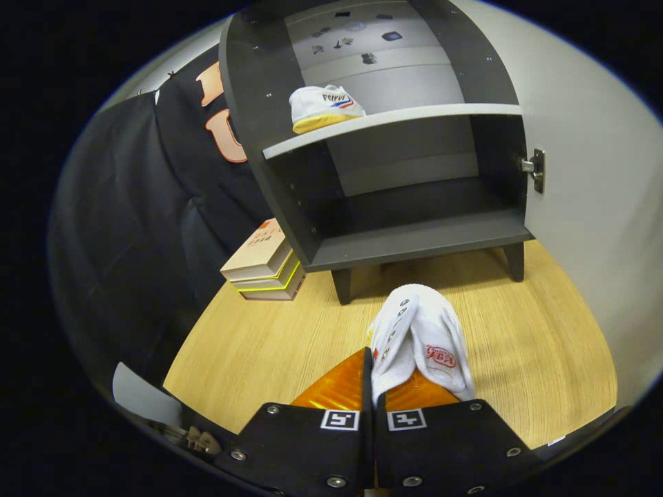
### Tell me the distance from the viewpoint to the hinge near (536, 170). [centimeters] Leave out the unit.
15.6

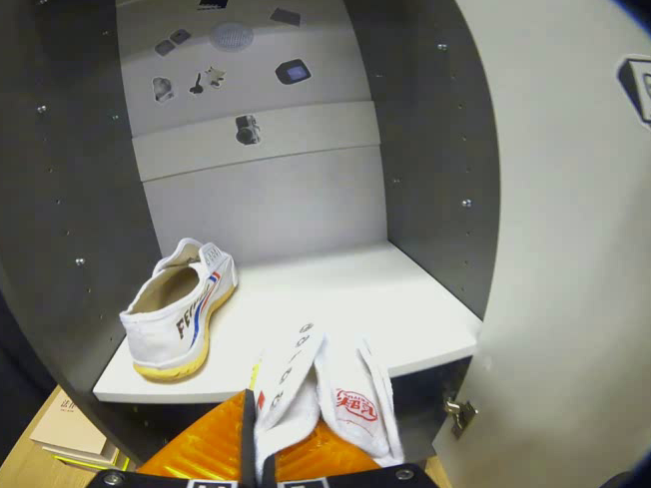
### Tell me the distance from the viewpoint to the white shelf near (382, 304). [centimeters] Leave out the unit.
31.4

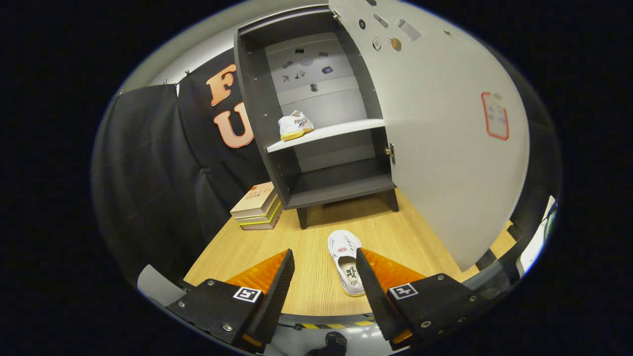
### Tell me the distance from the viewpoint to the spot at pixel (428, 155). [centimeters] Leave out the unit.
22.0

